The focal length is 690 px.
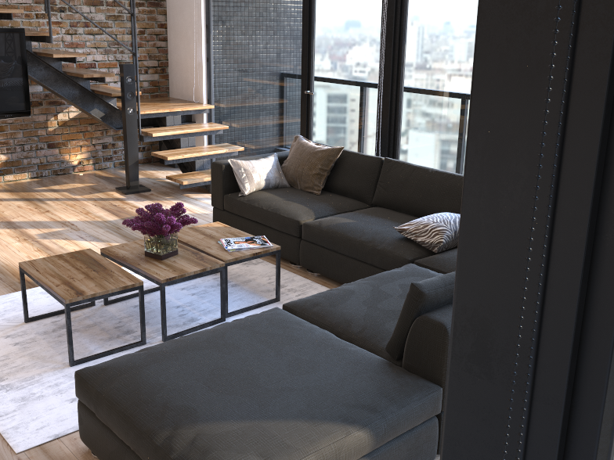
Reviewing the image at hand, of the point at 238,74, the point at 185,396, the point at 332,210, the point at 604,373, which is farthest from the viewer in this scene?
the point at 238,74

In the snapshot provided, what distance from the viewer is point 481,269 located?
0.69 m

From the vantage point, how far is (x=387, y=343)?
291 cm

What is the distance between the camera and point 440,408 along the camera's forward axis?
2.62m

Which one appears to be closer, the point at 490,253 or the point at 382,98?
the point at 490,253

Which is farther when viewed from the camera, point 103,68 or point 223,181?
point 103,68

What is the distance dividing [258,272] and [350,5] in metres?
2.48

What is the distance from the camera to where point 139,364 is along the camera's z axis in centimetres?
266

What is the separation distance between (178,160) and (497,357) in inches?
244

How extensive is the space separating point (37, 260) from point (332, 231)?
5.76 ft

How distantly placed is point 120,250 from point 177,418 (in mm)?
1836

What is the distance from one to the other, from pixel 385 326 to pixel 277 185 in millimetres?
2509

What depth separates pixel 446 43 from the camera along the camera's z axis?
199 inches

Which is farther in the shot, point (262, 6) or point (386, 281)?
point (262, 6)

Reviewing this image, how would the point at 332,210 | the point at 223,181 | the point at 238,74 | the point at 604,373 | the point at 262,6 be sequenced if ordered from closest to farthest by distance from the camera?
1. the point at 604,373
2. the point at 332,210
3. the point at 223,181
4. the point at 262,6
5. the point at 238,74

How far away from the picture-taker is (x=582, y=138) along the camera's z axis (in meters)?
0.59

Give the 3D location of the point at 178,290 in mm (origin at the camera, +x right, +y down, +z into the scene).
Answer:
(-800, 376, 4333)

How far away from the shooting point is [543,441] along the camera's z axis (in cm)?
68

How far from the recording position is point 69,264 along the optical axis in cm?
373

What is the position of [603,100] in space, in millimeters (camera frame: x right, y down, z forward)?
(246, -108, 571)

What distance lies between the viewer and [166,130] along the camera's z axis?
22.4 feet

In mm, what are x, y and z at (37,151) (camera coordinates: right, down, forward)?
(-2750, -803, 7100)

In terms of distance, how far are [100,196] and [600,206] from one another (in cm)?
629
